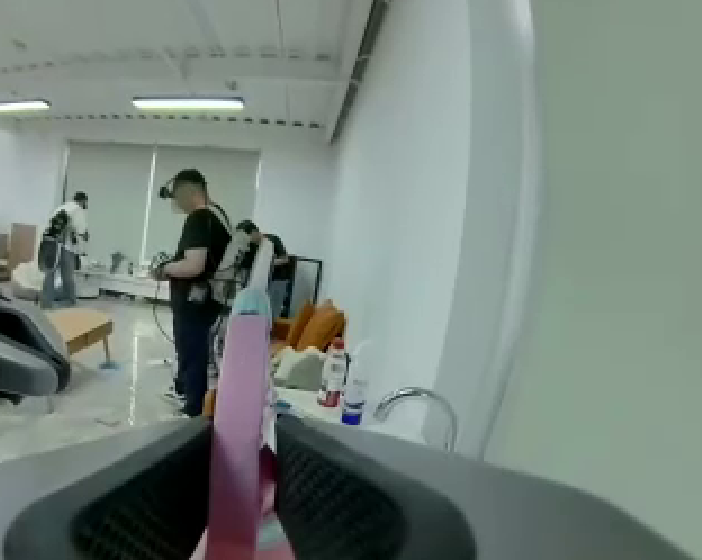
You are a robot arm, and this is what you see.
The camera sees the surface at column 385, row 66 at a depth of 175 centimeters.
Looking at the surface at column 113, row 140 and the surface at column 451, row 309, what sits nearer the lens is the surface at column 451, row 309.
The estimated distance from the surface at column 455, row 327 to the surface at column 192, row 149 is 378 centimeters.
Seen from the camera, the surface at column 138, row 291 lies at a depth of 377 centimeters.
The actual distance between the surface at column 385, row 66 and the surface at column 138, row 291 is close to 382 centimeters.
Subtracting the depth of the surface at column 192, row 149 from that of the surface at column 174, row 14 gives -175 centimeters.
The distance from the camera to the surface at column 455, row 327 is 84 centimeters.
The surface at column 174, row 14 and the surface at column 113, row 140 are 225 centimeters apart.
